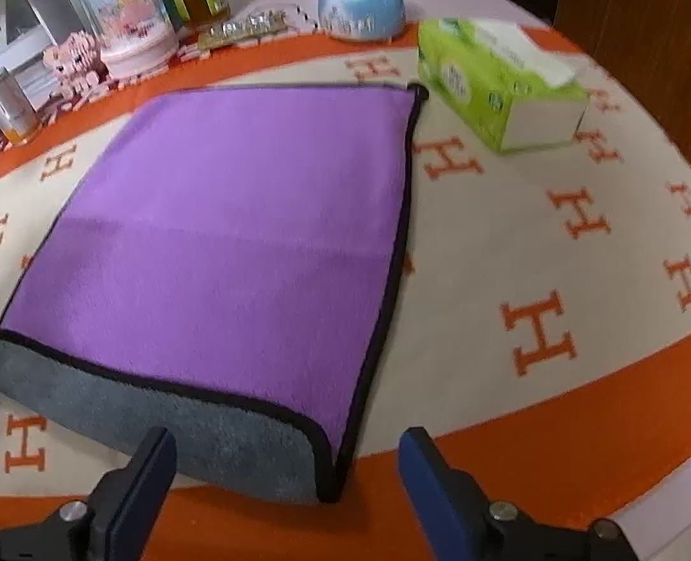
Prompt: Find the distance between point 213,216 and point 573,81.
[A] 18.3 inches
[B] 27.7 inches
[C] 12.1 inches
Response: [C]

Prompt: Point 273,193 to point 292,132, how far?
[A] 5.5 inches
[B] 2.7 inches
[C] 0.7 inches
[D] 1.3 inches
Response: [B]

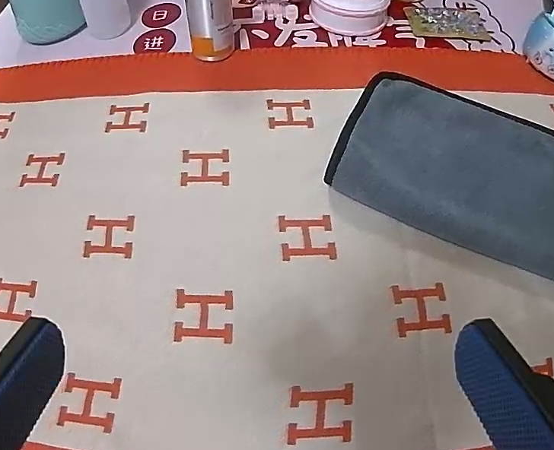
Prompt: Find the distance between point 533,289 and point 334,50.
[A] 14.0 inches
[B] 6.7 inches
Response: [A]

Prompt: Point 530,213 to point 73,91, how far?
[A] 43.6 inches
[B] 9.4 inches
[C] 93.8 inches
[D] 20.3 inches
Response: [D]

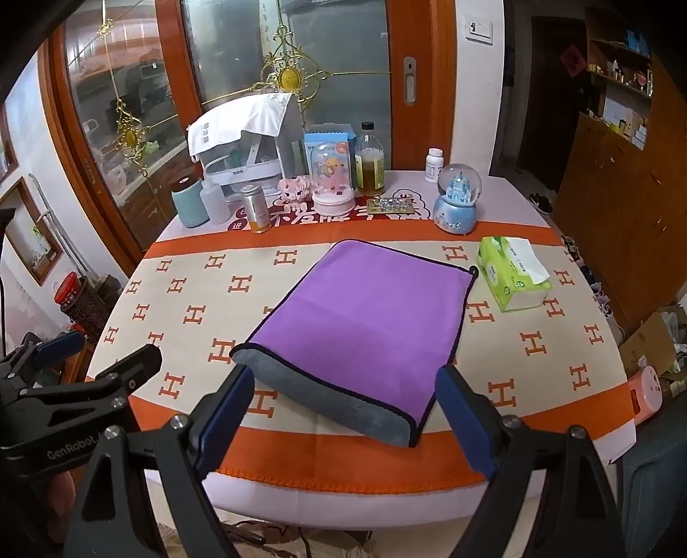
Prompt: Find the distance between point 212,381 and point 515,314.
[A] 20.6 inches
[B] 37.7 inches
[C] 69.0 inches
Response: [A]

Prompt: Point 423,311 to point 414,78, how far?
[A] 26.7 inches
[B] 48.3 inches
Response: [A]

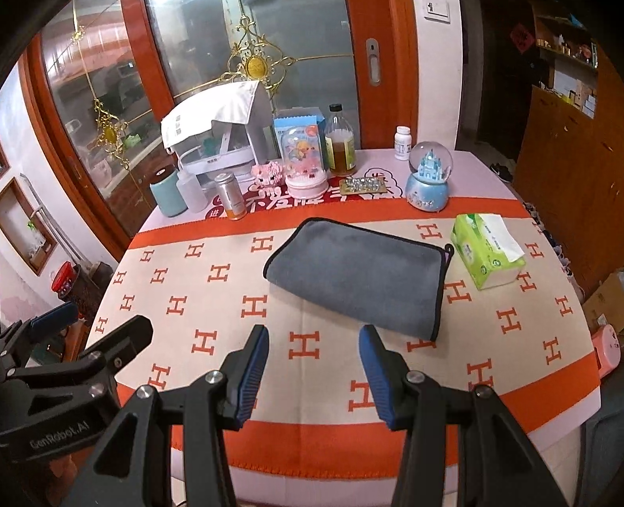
Prompt: Find the distance between point 243,175 and point 105,268.
[A] 79.2 inches
[B] 52.5 inches
Response: [B]

Prompt: Point 423,254 to point 471,125, how far?
[A] 581.7 inches
[B] 280.7 inches
[C] 65.3 inches
[D] 135.4 inches
Response: [D]

